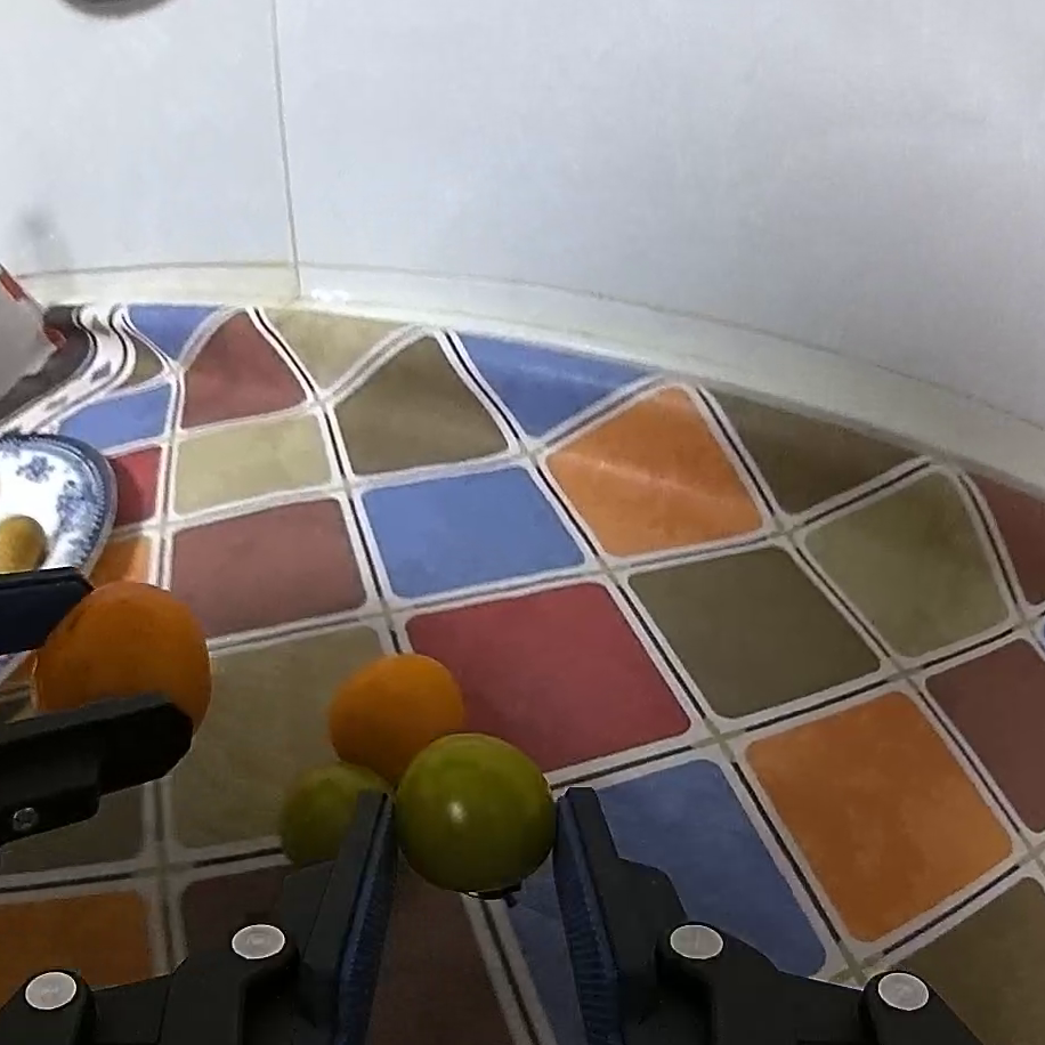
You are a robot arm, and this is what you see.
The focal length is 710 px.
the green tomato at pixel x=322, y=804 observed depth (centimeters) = 14.8
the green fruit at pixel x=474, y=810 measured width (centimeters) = 2.6
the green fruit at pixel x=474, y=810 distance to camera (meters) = 0.109
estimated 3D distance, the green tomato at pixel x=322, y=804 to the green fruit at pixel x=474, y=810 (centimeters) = 5.2
